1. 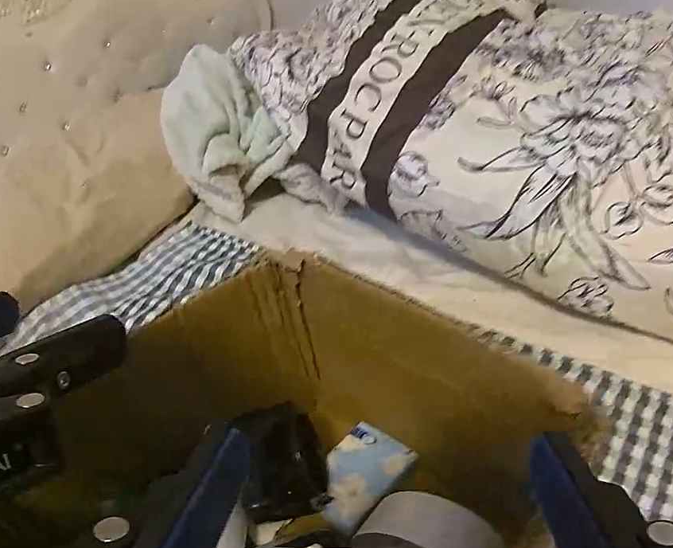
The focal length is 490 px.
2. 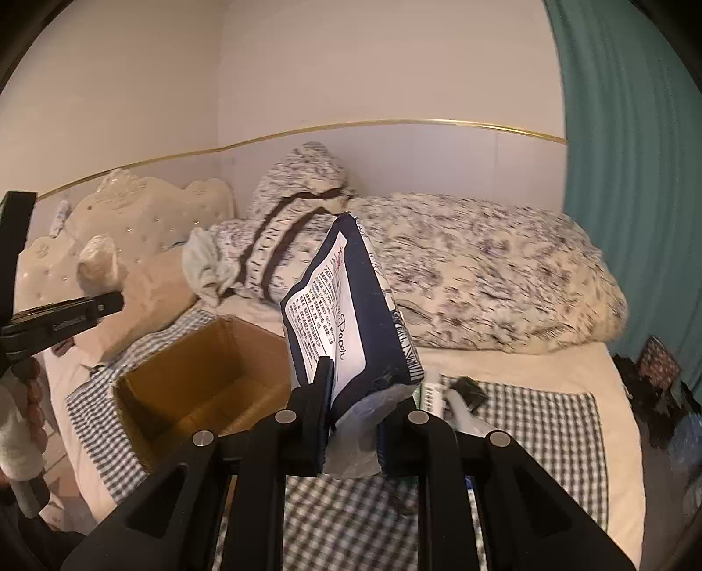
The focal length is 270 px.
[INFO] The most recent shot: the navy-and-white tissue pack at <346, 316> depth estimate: 105 mm
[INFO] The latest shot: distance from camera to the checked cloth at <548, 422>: 347 mm
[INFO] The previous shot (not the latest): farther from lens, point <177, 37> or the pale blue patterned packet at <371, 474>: point <177, 37>
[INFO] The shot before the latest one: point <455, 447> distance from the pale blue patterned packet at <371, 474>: 63 mm
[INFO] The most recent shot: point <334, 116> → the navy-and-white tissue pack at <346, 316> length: 1420 mm
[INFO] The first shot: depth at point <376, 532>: 213 mm
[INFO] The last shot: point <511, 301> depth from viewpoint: 525 mm
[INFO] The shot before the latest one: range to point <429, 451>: 301 mm
